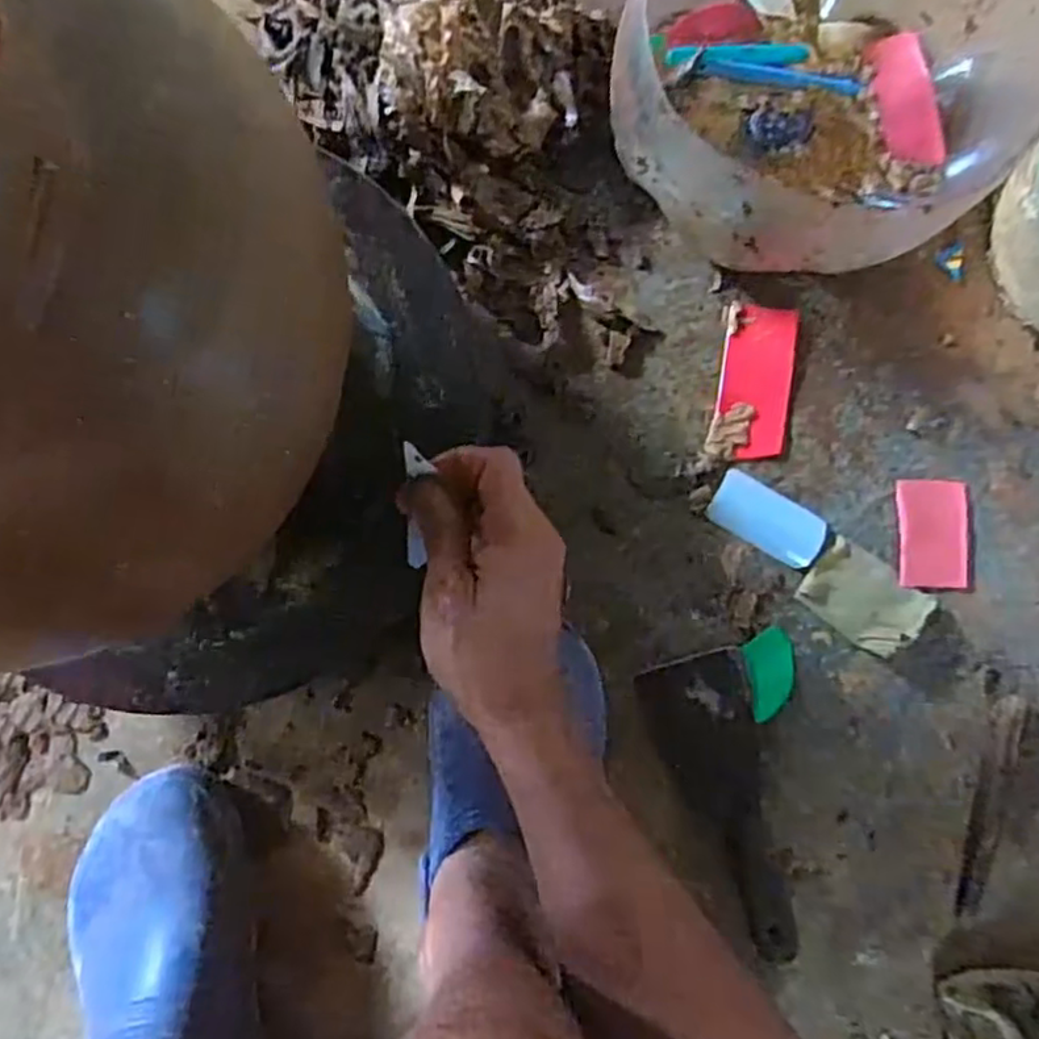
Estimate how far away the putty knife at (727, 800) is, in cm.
52.4
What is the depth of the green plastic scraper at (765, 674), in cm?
53.9
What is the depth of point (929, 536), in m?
0.543
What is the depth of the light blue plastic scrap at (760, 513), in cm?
55.1
